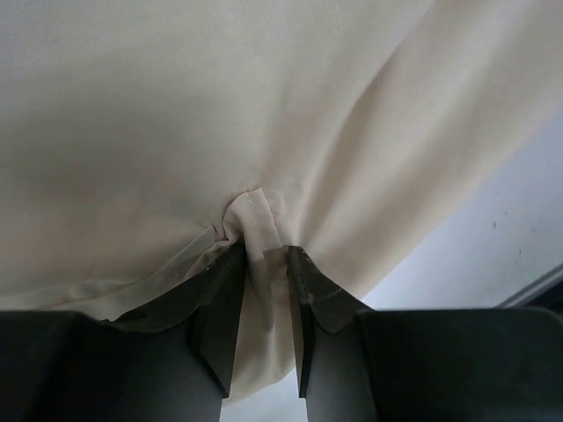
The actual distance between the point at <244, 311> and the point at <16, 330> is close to 13.6 centimetres.
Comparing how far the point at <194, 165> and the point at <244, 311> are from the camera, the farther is the point at <244, 311>.
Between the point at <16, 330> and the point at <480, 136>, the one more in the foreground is the point at <16, 330>.
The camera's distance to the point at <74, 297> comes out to 13.1 centimetres.
